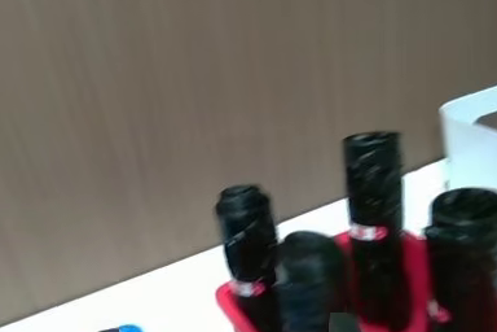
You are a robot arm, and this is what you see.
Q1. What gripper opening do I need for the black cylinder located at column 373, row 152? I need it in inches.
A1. 1.6 inches

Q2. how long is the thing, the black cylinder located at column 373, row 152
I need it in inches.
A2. 6.3 inches

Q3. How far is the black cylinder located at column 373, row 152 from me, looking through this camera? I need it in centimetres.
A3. 38.7 centimetres

